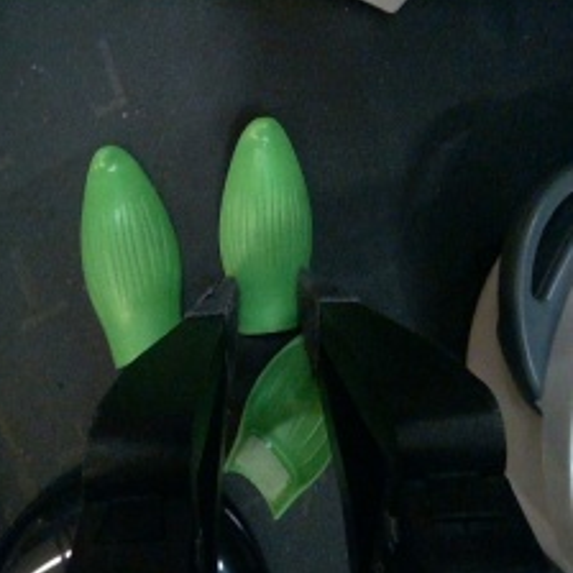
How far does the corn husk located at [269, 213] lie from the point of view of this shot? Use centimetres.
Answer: About 13.1 centimetres.
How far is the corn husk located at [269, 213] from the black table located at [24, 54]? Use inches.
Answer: About 3.7 inches.
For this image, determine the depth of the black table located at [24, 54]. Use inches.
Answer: About 5.4 inches.
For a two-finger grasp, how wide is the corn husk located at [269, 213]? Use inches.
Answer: About 1.2 inches.
